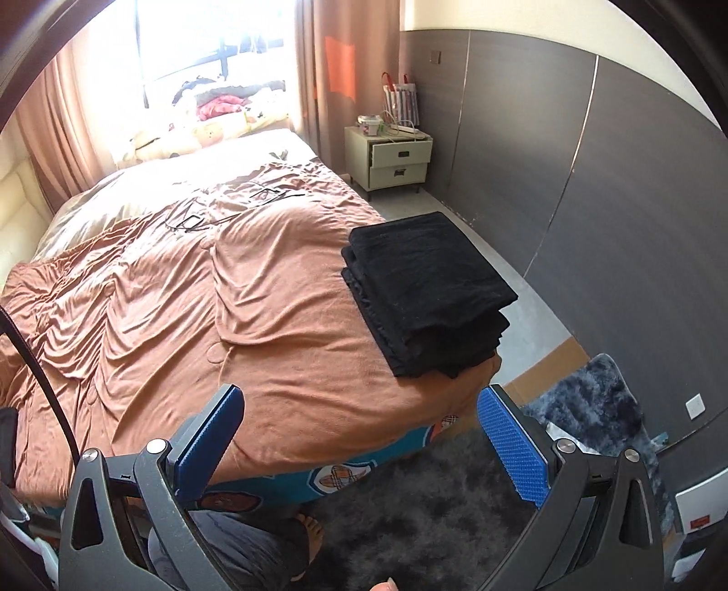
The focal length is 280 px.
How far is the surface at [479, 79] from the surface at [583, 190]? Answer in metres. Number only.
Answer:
0.820
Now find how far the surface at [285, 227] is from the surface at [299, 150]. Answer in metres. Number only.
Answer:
0.656
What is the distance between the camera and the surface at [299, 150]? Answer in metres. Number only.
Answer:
1.087
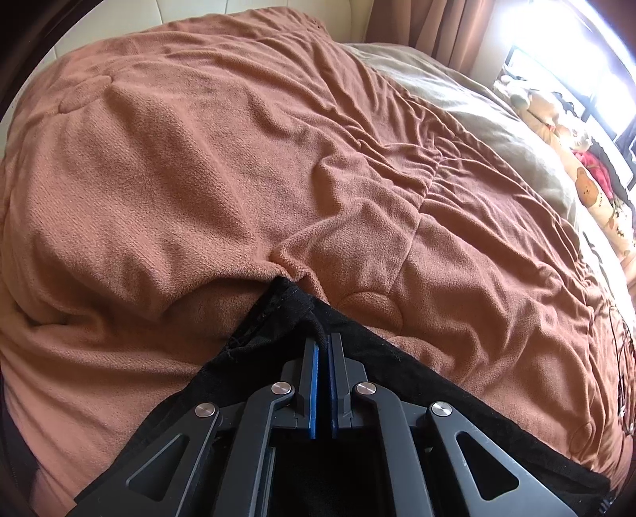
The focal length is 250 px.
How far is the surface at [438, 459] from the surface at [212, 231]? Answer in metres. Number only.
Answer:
0.154
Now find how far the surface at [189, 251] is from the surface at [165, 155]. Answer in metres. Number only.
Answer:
0.067
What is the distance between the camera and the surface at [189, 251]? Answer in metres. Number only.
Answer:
0.126
